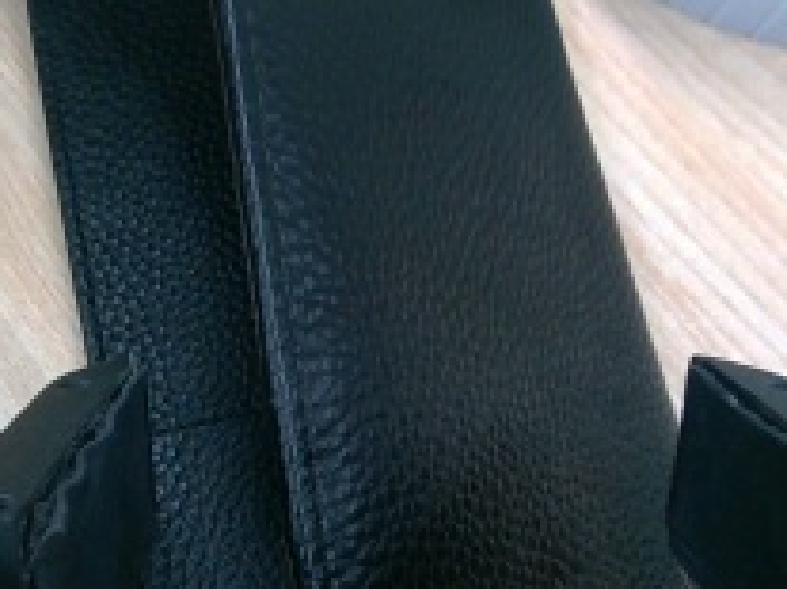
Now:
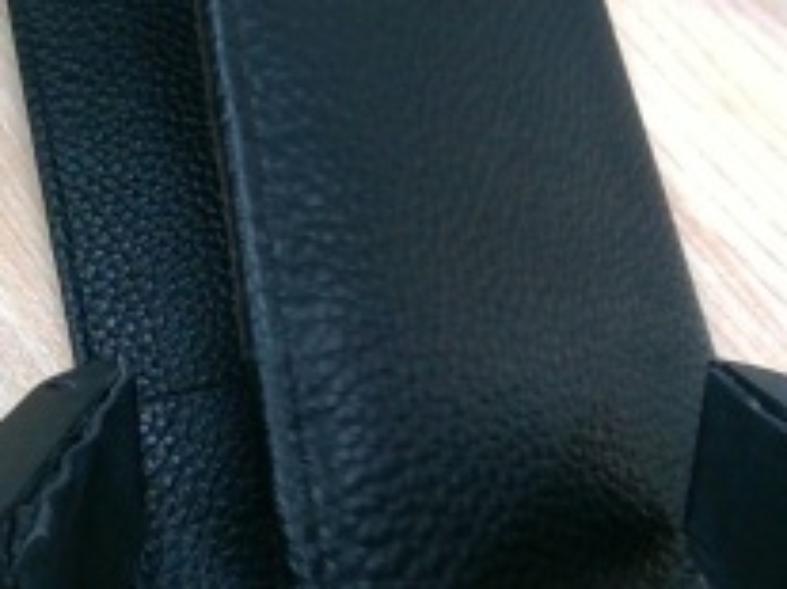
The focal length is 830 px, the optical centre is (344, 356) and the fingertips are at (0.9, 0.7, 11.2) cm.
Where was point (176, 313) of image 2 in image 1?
[185, 354]
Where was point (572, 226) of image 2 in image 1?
[541, 282]
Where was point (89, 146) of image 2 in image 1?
[109, 203]
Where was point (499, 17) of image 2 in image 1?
[479, 96]
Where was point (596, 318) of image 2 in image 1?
[561, 366]
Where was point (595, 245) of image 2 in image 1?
[561, 299]
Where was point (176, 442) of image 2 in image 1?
[183, 471]
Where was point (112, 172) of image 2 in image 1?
[129, 227]
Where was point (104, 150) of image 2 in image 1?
[122, 207]
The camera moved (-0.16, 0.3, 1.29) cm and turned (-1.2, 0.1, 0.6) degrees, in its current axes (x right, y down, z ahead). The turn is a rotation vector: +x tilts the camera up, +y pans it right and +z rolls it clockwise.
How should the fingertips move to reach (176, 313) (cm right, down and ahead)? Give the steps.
Match in image 1: (185, 354)
Lens distortion: small
Corrected for the turn = (185, 354) rotated by (1.2, -0.1, -0.6) degrees = (183, 338)
Disparity in y = 338 - 313 = 25 px
Pixels from centre = 338 - 356 = -18 px
Depth = (focal length * move down - pixels from centre * move ahead) / disparity = (830 * 0.3 - (-18) * 1.29) / 25 = (249 - (-23.22)) / 25 = 272.22 / 25 = 10.9 cm
Right of the camera = (x - centre x) * depth / focal length = (176 - 344) * 10.9 / 830 = -2.2 cm
Down from the camera = (y - centre y) * depth / focal length = (313 - 356) * 10.9 / 830 = -0.6 cm
Offset = (right, down, depth) - fingertips = (-2.2, -0.6, 10.9) - (0.9, 0.7, 11.2) = (-3.1, -1.3, -0.3) cm
Between the fingers? maybe
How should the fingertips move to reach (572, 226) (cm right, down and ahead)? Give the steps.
Match in image 1: (541, 282)
Lens distortion: small
Corrected for the turn = (541, 282) rotated by (1.2, -0.1, -0.6) degrees = (539, 262)
Disparity in y = 262 - 226 = 36 px
Pixels from centre = 262 - 356 = -94 px
Depth = (focal length * move down - pixels from centre * move ahead) / disparity = (830 * 0.3 - (-94) * 1.29) / 36 = (249 - (-121.26)) / 36 = 370.26 / 36 = 10.3 cm
Right of the camera = (x - centre x) * depth / focal length = (572 - 344) * 10.3 / 830 = 2.8 cm
Down from the camera = (y - centre y) * depth / focal length = (226 - 356) * 10.3 / 830 = -1.6 cm
Offset = (right, down, depth) - fingertips = (2.8, -1.6, 10.3) - (0.9, 0.7, 11.2) = (1.9, -2.3, -0.9) cm
Between the fingers? no
